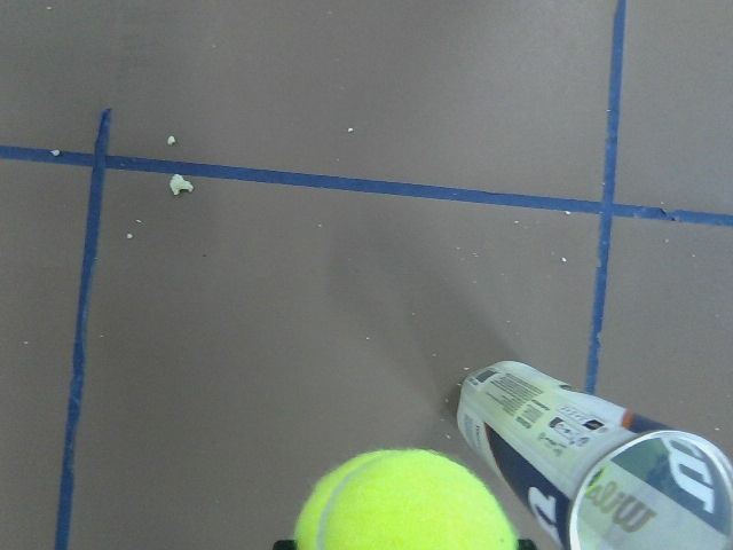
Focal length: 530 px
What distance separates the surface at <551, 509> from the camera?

~24.3 cm

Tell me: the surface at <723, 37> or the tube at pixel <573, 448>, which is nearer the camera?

The tube at pixel <573, 448>

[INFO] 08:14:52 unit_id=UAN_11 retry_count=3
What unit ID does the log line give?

The unit ID is UAN_11.

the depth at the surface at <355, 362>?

~41.8 cm

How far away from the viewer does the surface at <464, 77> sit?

~42.5 cm

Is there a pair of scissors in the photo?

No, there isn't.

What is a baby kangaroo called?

A joey

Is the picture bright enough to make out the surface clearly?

Yes, the lighting is bright enough to see the surface clearly.

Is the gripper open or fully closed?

It isn't fully closed, as the dark tips at the bottom edge are spread apart.

